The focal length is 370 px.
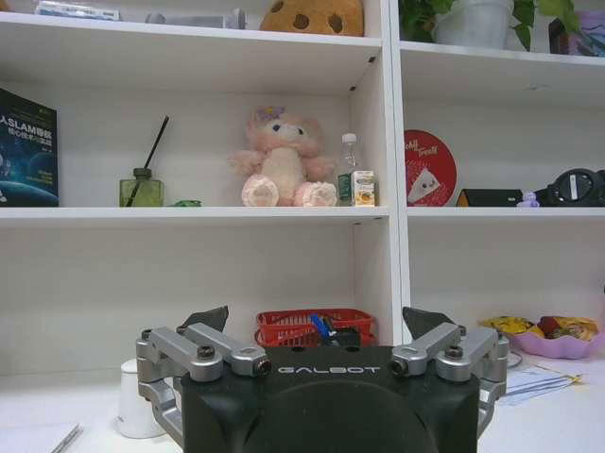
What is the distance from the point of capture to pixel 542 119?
104.2 centimetres

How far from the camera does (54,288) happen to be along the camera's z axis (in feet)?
2.684

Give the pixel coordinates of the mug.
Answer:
(138,401)

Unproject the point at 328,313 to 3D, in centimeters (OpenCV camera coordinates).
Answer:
(7.5, 20.4, 89.8)

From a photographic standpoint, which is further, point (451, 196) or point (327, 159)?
point (451, 196)

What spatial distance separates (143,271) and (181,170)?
9.90 inches

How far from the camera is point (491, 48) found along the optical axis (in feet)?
2.640

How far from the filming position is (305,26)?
830mm

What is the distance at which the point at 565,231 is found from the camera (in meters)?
1.028

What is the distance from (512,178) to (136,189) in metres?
0.975

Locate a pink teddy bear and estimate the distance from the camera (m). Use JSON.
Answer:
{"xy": [281, 162], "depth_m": 0.801}

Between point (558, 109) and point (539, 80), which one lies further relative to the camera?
point (558, 109)

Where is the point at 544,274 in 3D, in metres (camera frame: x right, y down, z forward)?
(0.681, 0.122, 1.011)

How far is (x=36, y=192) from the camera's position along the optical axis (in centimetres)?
76.6

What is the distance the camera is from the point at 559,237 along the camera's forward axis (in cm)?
102.4

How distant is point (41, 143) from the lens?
2.592 ft

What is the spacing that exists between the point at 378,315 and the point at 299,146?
0.404m

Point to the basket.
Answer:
(312, 327)

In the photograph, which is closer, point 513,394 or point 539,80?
point 513,394

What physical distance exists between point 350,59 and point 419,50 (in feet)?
0.453
